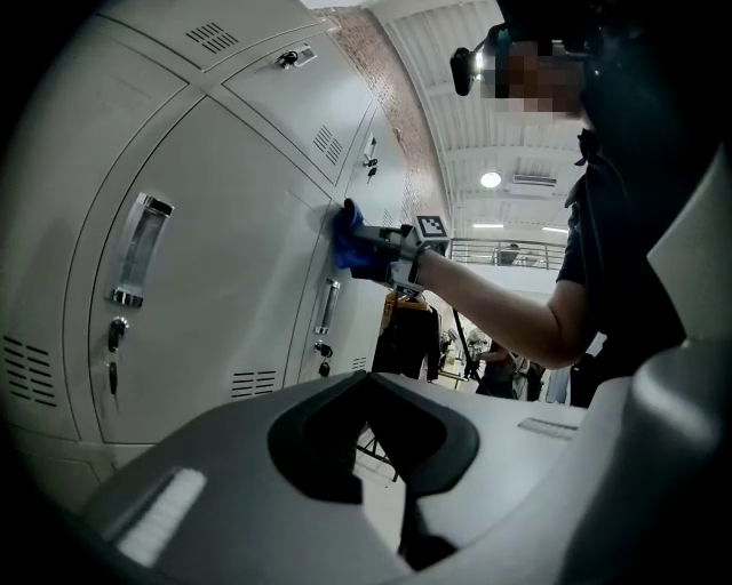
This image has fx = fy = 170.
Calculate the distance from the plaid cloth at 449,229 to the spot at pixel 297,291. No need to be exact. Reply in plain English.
This photo doesn't show any plaid cloth.

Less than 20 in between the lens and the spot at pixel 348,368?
Yes.

